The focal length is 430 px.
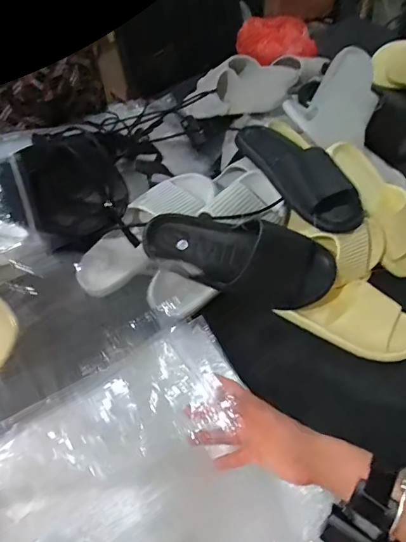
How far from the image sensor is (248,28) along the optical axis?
4.228ft

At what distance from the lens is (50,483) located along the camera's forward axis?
0.509m

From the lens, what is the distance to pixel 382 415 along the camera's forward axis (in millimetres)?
625

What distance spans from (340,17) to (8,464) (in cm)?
259.6

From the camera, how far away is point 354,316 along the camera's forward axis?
668 mm

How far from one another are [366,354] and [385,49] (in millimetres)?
925

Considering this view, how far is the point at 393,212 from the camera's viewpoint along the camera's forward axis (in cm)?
73.0

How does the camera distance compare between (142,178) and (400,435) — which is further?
(142,178)

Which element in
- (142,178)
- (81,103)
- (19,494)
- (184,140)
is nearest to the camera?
(19,494)

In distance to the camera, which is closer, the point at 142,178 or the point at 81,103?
the point at 142,178

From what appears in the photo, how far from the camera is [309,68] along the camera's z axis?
108.0 cm

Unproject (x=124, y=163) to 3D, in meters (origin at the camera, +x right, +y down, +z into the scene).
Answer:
(-0.170, -0.231, 0.932)

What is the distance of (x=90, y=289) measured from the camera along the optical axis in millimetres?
712

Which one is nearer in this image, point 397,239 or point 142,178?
point 397,239

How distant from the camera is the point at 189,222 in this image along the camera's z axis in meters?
0.652

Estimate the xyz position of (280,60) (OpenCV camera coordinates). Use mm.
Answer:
(197, -533, 1099)

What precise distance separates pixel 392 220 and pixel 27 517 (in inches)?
26.28

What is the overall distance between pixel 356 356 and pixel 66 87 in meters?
0.885

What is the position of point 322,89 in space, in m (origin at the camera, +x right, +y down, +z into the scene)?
(0.279, -0.424, 1.013)

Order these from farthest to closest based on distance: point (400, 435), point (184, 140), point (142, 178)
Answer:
point (184, 140), point (142, 178), point (400, 435)

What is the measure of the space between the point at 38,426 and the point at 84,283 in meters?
0.247

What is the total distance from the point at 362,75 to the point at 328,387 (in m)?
0.696

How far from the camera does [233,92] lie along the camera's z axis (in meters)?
1.075
